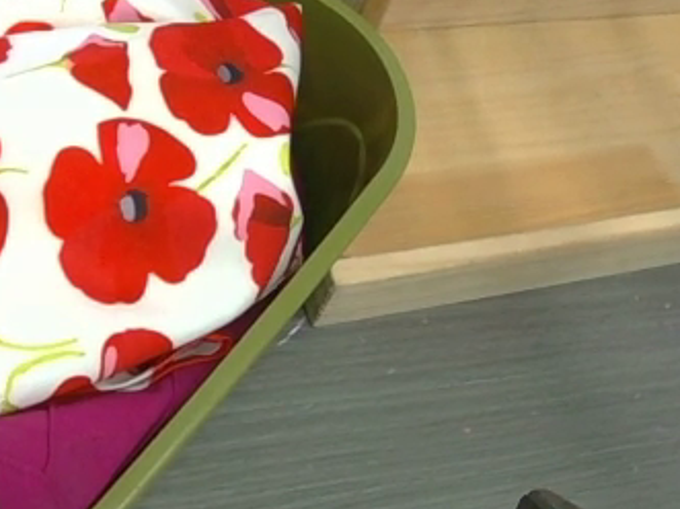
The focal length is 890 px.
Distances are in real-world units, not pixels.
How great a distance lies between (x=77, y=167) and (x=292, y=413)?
23.0 centimetres

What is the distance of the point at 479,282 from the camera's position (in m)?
0.516

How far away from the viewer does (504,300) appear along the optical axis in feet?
1.775

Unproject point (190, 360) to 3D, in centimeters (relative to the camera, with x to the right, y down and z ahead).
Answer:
(-5.3, 3.7, 30.8)

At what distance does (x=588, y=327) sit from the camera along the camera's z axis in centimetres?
54.8

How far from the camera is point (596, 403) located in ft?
1.719

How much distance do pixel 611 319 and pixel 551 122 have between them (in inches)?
5.79

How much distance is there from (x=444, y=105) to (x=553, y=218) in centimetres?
10.5

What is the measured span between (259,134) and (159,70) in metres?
0.041

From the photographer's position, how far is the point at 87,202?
10.96 inches

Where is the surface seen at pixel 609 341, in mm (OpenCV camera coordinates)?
(160, 53, 546)

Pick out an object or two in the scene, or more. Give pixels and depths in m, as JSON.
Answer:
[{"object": "green basket", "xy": [364, 113], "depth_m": 0.410}, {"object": "poppy skirt", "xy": [77, 154], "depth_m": 0.278}]

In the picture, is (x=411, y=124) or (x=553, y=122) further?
(x=553, y=122)

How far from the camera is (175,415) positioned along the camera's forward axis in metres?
0.288

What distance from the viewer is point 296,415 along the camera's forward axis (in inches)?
18.48

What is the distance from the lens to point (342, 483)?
45.8cm

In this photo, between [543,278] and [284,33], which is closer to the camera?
[284,33]
